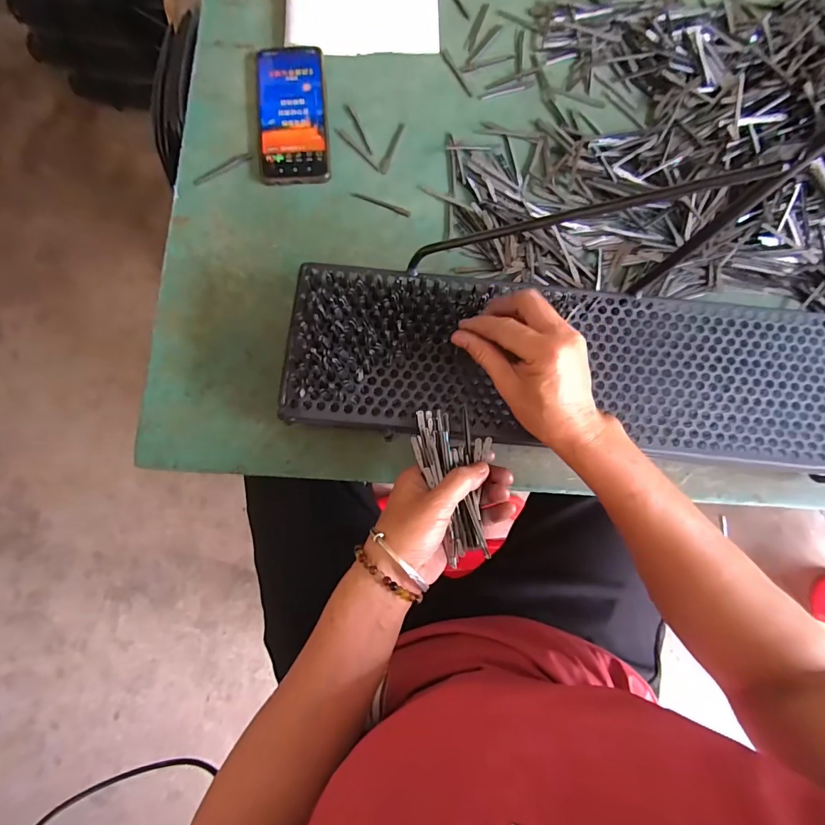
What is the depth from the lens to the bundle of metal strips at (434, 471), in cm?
34.2
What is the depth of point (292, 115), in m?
0.465
